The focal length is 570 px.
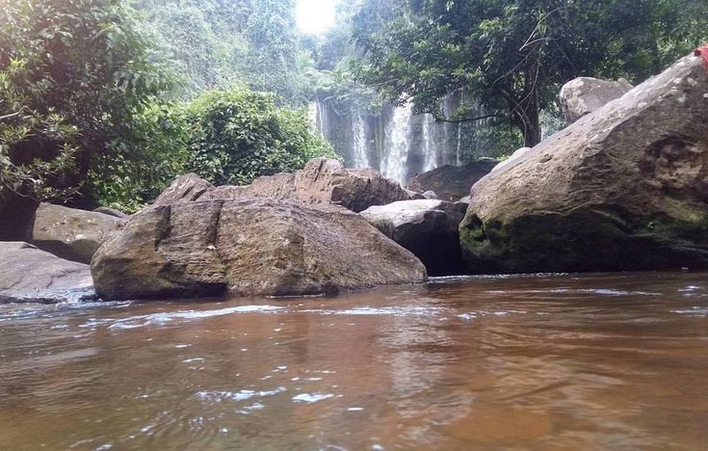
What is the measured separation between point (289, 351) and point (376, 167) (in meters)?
22.5

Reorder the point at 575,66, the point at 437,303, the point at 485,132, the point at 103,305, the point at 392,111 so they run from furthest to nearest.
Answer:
the point at 392,111, the point at 485,132, the point at 575,66, the point at 103,305, the point at 437,303

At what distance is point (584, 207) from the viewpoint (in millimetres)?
5395

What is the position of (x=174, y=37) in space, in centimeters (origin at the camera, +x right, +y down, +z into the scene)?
(-799, -840, 2539)

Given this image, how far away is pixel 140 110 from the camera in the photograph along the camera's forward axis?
7.32m

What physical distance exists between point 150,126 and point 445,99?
40.4 ft

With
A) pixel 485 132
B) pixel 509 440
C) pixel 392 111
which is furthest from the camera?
pixel 392 111

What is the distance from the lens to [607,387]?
1.35m

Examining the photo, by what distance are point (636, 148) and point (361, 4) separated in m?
14.9

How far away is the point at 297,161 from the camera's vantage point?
1268 cm

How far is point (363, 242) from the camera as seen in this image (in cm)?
546

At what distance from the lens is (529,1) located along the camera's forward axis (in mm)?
11289

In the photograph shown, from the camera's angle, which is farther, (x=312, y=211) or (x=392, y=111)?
(x=392, y=111)

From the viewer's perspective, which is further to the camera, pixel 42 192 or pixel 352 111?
pixel 352 111

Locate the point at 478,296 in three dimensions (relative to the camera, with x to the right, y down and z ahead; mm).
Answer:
(815, 465, 3734)

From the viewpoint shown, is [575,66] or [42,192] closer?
[42,192]

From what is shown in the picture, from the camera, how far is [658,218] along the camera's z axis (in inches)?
208

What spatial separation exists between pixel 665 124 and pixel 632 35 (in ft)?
24.4

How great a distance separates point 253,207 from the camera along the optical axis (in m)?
5.04

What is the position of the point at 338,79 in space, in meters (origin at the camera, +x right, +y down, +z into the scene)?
(-0.50, -4.71, 18.36)

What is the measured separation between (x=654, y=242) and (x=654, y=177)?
0.60m

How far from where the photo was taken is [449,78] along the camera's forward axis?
1338 cm

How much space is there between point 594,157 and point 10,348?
4873 millimetres
